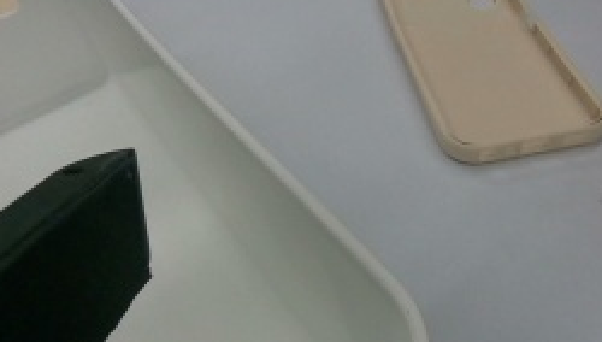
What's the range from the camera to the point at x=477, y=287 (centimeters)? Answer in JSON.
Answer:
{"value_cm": 19.6}
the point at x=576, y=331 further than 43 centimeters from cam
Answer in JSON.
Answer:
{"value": false}
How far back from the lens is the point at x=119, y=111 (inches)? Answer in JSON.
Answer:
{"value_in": 11.3}
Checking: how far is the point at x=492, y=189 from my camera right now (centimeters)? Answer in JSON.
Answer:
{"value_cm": 22.4}
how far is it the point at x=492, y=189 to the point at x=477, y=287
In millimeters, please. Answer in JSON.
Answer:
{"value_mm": 49}
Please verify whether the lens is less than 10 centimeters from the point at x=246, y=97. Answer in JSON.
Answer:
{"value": false}
